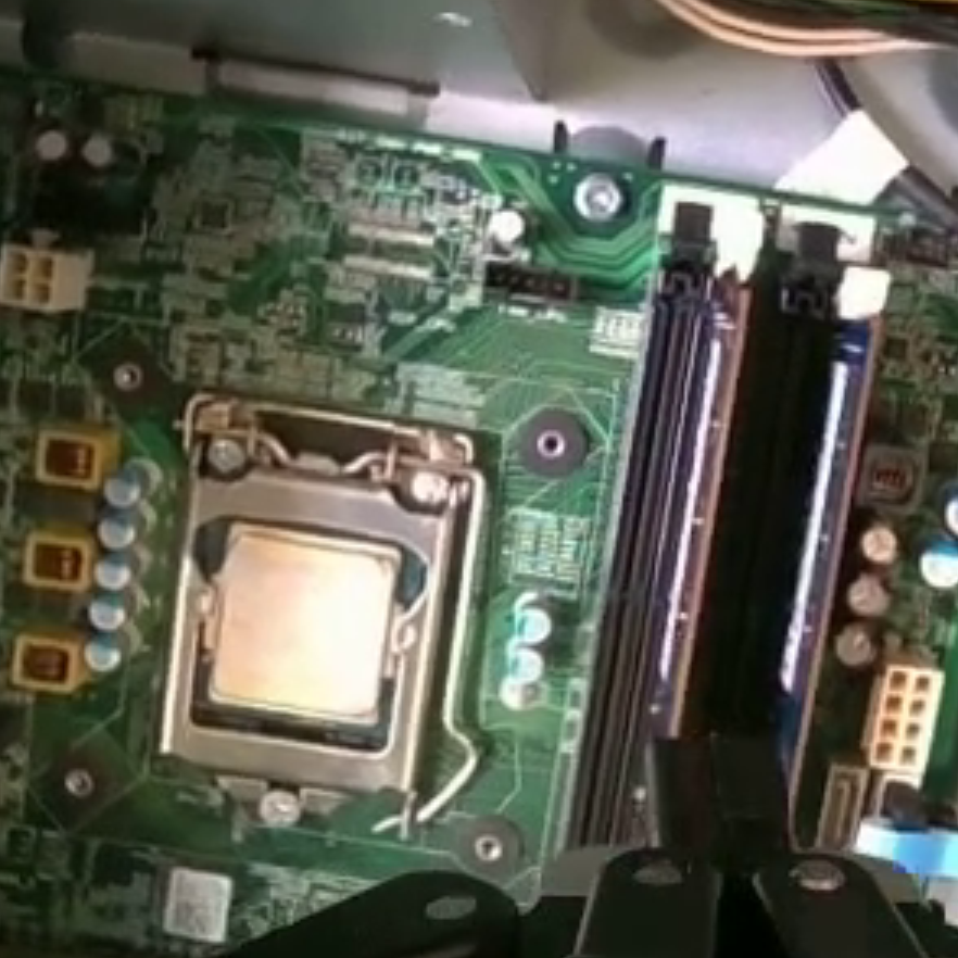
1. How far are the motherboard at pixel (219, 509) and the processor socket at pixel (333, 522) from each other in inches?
Best guess: 0.8 inches.
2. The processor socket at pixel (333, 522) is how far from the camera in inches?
That's 8.8 inches.
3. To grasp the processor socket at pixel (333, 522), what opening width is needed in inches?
Looks like 2.0 inches.
